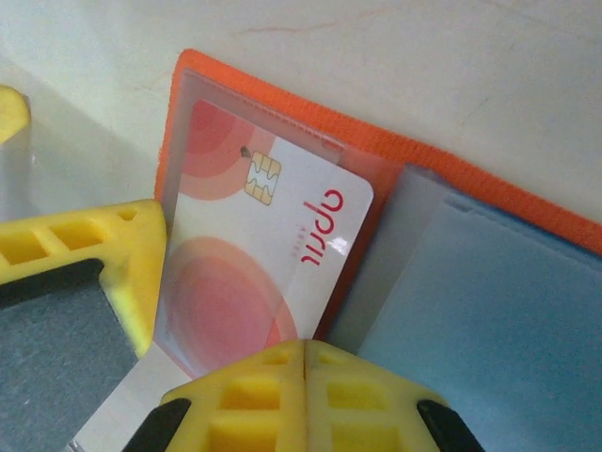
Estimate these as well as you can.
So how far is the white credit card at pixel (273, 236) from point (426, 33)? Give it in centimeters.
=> 5.9
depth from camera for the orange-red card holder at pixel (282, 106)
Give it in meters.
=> 0.093
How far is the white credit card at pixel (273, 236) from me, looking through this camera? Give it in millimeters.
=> 99
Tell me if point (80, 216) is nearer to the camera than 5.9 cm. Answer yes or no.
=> No.
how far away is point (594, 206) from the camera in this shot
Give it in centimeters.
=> 6.7
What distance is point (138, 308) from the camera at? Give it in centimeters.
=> 8.9
